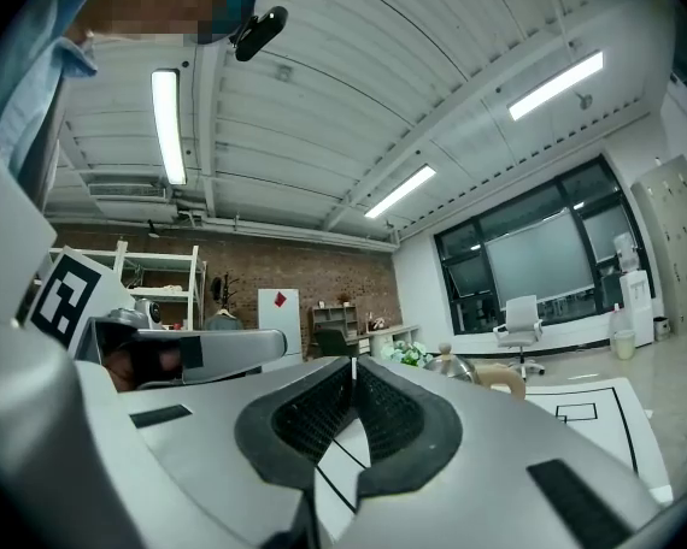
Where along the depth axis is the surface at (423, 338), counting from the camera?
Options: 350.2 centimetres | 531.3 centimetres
350.2 centimetres
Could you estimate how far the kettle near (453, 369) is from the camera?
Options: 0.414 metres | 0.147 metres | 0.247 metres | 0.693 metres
0.247 metres
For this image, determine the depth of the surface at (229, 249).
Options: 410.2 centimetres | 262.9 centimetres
262.9 centimetres
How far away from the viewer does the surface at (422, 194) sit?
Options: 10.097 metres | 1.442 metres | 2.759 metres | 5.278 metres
2.759 metres
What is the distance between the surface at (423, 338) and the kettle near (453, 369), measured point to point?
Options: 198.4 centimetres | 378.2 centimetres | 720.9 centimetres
378.2 centimetres
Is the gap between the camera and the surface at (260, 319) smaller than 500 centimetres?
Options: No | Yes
Yes
